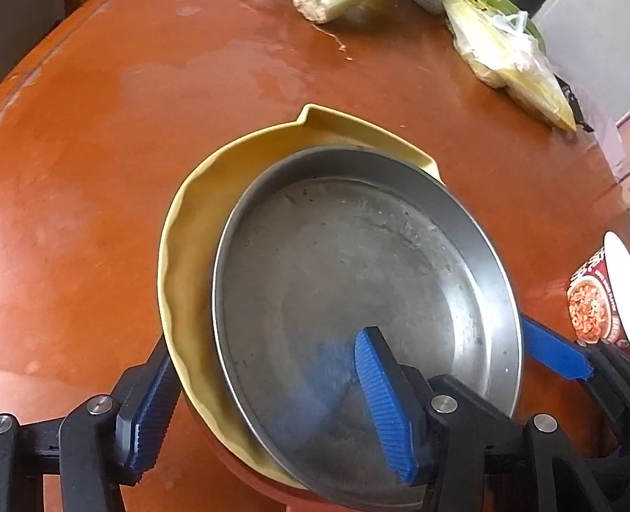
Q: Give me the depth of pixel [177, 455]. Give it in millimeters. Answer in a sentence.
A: From the lens, pixel [177, 455] is about 111mm away.
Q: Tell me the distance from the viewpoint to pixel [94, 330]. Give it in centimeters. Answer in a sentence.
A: The camera sees pixel [94, 330] at a depth of 11.7cm.
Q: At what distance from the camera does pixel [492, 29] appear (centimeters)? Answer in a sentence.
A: Pixel [492, 29] has a depth from the camera of 33.6cm.
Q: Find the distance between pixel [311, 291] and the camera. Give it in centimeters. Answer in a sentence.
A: Looking through the camera, pixel [311, 291] is about 12.7cm away.
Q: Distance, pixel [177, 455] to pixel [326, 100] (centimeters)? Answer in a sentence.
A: The distance from pixel [177, 455] to pixel [326, 100] is 21.7cm.
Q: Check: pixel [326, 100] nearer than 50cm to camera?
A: Yes.
